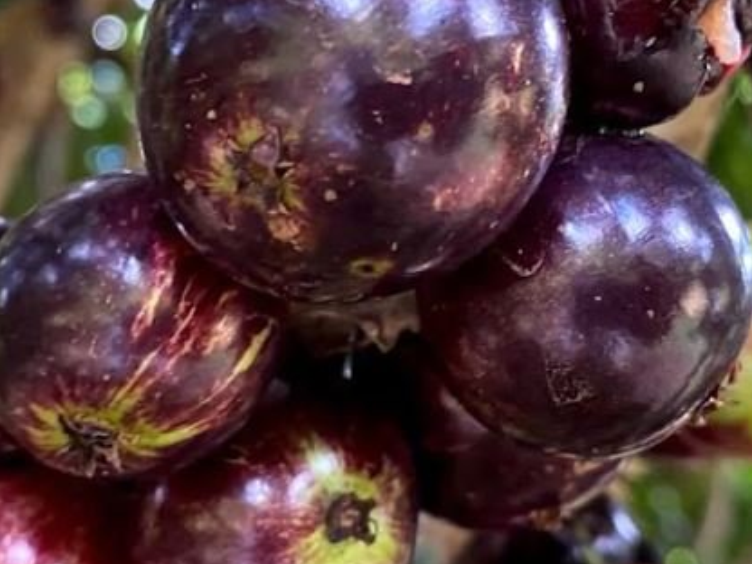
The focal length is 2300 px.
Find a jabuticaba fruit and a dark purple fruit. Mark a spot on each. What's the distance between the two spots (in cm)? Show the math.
Jabuticaba fruit: pixel (116, 335), depth ~ 15.3 cm
Dark purple fruit: pixel (353, 85), depth ~ 13.8 cm
Offset across the image ~ 2.3 cm
Depth offset = 15.3 - 13.8 = 1.5 cm
Straight-line distance = sqrt(offset across the image**2 + depth offset**2) = sqrt(2.3**2 + 1.5**2) = 2.7 cm
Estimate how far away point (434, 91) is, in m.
0.139
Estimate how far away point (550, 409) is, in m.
0.152
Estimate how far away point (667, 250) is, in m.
0.151
